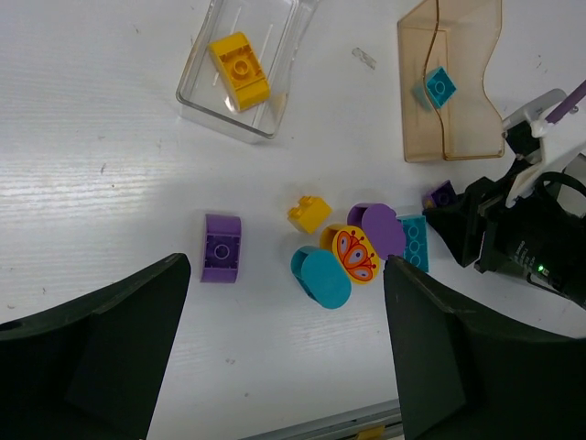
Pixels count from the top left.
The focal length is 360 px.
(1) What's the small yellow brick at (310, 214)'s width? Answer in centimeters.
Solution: 3.6 cm wide.
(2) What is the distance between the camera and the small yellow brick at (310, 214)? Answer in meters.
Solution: The camera is 0.335 m from the small yellow brick at (310, 214).
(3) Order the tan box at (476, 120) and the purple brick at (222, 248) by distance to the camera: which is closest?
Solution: Should be the purple brick.
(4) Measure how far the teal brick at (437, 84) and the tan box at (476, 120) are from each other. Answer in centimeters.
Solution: It's about 8.4 cm.
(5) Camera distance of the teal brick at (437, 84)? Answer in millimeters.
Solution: The teal brick at (437, 84) sits about 387 mm away.
